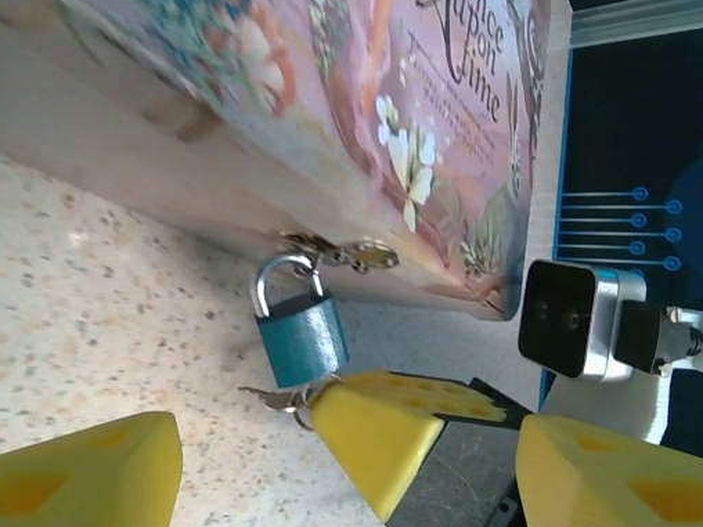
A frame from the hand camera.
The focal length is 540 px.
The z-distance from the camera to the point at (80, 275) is 6 inches.
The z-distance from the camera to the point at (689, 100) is 28 inches.
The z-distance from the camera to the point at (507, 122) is 9 inches.
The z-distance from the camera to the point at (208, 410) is 8 inches.
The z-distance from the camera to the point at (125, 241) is 7 inches.
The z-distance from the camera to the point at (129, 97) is 3 inches.
